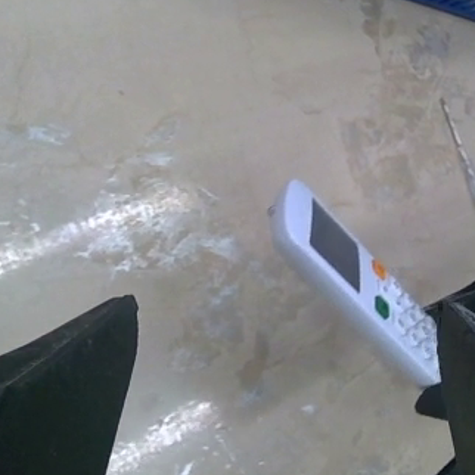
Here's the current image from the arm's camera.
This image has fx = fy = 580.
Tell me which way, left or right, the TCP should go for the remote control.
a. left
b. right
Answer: b
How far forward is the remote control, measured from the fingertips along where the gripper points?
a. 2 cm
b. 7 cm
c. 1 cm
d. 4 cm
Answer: b
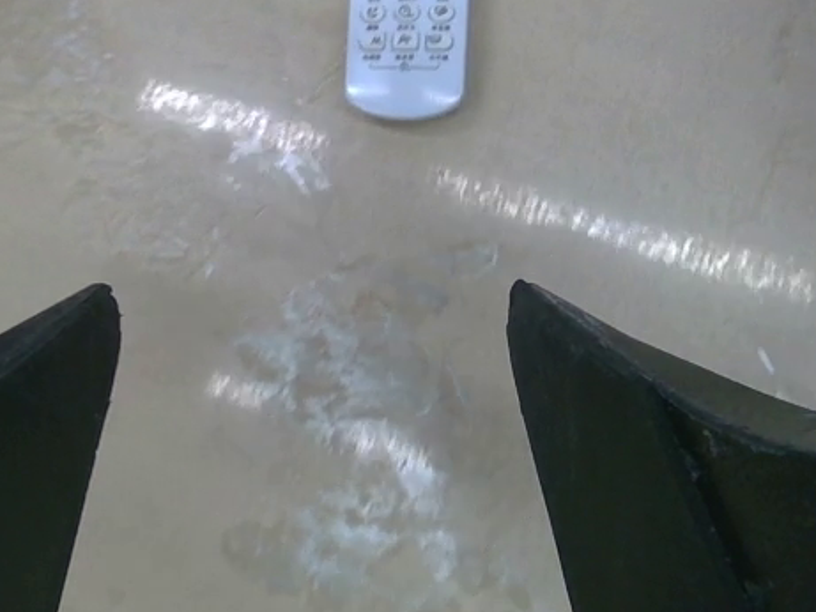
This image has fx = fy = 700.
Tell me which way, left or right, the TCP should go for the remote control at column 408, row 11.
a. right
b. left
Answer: a
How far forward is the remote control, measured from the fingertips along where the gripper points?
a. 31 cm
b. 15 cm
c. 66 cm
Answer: b
